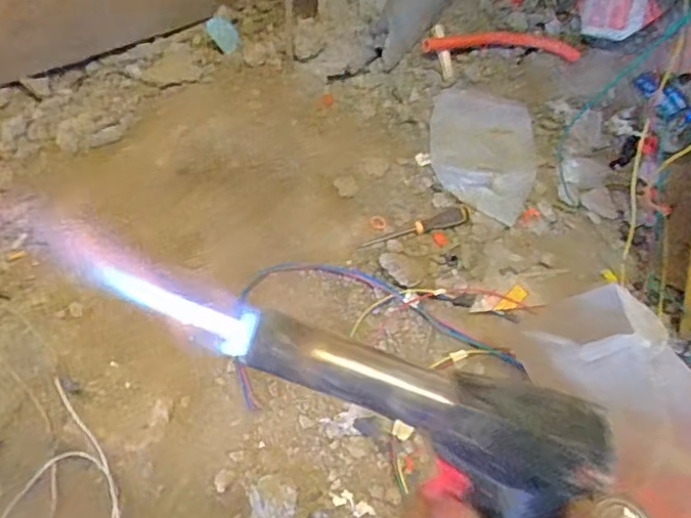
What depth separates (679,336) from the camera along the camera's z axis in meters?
0.974

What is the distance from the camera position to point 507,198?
109.6cm

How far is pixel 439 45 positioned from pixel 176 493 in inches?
40.78

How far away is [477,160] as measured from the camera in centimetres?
114.0

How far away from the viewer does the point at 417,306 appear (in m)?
0.942

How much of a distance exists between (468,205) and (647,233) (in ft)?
1.049

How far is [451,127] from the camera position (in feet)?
3.804

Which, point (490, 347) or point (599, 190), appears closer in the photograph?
point (490, 347)

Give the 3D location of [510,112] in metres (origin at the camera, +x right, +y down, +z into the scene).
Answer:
(0.342, -0.304, 1.212)

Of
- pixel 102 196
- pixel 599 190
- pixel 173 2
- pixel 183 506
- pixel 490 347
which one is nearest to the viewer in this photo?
pixel 183 506

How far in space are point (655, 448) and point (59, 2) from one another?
1299 mm

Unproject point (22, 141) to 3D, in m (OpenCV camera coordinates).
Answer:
(-0.613, -0.223, 1.133)

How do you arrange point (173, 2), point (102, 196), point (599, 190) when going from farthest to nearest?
point (173, 2) > point (599, 190) > point (102, 196)

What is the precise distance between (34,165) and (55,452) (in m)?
0.570

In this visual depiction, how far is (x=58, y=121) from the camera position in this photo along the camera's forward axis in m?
1.177

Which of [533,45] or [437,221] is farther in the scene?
[533,45]

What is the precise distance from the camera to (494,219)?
3.514ft

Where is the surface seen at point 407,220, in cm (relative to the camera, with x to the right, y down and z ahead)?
(11.2, -6.8, 104.7)

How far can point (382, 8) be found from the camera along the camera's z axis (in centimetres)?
114.2

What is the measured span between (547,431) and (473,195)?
0.917 m

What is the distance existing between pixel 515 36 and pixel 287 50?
2.018ft

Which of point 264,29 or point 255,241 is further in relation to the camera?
point 264,29

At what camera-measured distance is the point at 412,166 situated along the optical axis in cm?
113.1
